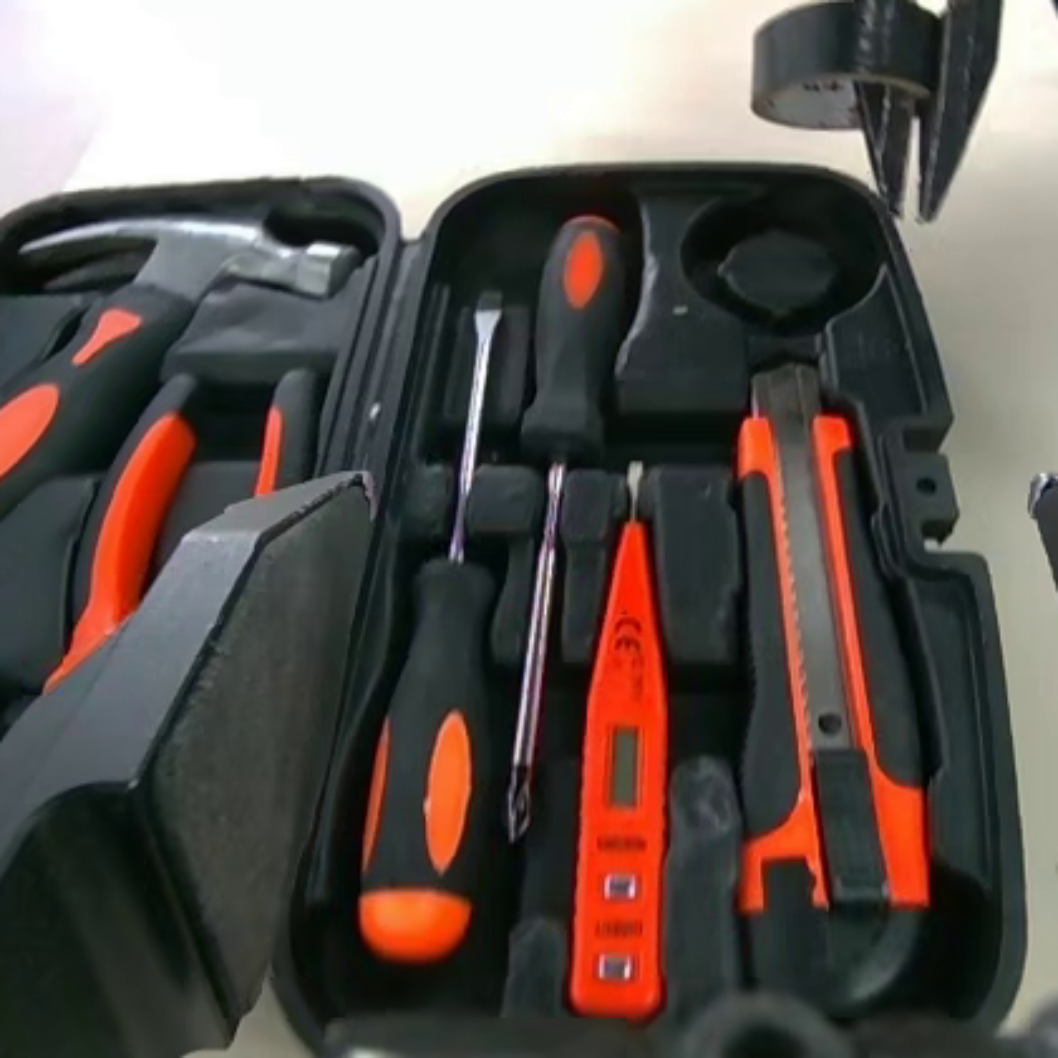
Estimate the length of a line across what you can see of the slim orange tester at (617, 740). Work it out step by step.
Real size ≈ 1.7 cm
Endpoints: (584, 740), (665, 742)
Size in pixels = √((665 - 584)² + (742 - 740)²) = 81 px
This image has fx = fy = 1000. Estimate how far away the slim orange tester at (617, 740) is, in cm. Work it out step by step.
Depth = focal length × real size / size in pixels = 1000 × 1.7 / 81 = 21.0 cm
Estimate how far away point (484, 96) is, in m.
0.399
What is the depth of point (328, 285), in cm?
30.0
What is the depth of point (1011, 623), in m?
0.246
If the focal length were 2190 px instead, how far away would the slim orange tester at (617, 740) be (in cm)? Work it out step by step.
Depth = focal length × real size / size in pixels = 2190 × 1.7 / 81 = 46.0 cm
